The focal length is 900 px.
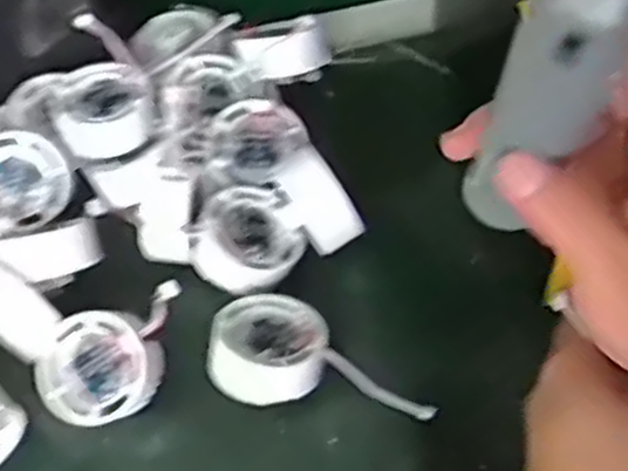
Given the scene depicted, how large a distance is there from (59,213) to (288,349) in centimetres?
15.8

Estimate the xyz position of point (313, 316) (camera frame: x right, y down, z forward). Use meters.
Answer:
(0.000, 0.041, 0.452)

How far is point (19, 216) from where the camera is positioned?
0.49m

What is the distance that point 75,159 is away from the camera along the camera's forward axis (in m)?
0.50

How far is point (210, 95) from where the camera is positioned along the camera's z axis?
1.715ft

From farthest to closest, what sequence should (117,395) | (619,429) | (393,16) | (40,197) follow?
(393,16)
(40,197)
(117,395)
(619,429)

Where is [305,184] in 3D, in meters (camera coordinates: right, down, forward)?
(-0.004, -0.026, 0.453)

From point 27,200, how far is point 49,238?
41 mm

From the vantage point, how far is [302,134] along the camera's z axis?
1.643ft

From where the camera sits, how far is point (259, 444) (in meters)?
0.45

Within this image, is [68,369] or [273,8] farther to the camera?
[273,8]

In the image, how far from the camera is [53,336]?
44.7 cm

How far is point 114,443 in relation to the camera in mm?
452

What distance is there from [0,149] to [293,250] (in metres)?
0.17

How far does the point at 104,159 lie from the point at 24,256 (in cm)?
7.3

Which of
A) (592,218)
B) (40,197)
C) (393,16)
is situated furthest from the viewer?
(393,16)

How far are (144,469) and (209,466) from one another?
1.27 inches

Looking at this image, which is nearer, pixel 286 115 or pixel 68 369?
pixel 68 369

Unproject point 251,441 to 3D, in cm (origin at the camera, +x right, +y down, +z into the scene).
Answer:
(-3.1, 10.3, 44.9)

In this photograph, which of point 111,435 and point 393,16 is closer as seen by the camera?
point 111,435

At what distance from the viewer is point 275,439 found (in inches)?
17.59

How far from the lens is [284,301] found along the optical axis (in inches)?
18.22
